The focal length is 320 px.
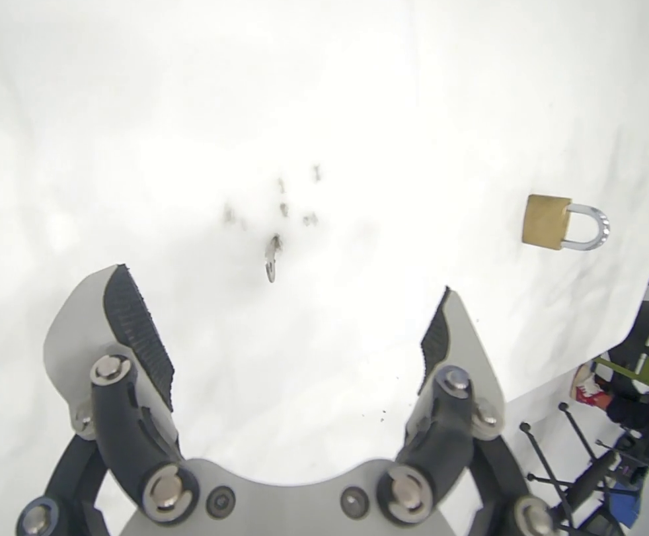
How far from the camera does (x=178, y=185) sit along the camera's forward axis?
0.15 meters

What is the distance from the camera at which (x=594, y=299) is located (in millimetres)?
429

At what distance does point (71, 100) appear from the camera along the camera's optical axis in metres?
0.12

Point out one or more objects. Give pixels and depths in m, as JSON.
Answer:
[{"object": "small silver metal key", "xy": [270, 256], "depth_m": 0.184}]

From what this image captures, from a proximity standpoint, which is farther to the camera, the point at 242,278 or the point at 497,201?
the point at 497,201

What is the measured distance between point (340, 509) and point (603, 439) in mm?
4150

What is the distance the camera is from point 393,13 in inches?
7.13

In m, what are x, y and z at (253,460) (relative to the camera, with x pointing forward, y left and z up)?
(0.231, 0.054, -0.148)

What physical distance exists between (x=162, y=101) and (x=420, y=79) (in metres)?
0.15

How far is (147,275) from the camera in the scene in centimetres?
15.7

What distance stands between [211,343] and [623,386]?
275.8cm

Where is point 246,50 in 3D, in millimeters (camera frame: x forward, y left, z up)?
(150, 37, 105)

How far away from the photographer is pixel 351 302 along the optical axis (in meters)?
0.23

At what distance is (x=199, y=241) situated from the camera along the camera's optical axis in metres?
0.17

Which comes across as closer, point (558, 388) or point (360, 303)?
point (360, 303)

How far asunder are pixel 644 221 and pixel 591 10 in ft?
1.03

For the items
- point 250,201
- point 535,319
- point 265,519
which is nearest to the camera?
point 265,519

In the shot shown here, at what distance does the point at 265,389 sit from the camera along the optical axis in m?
0.22
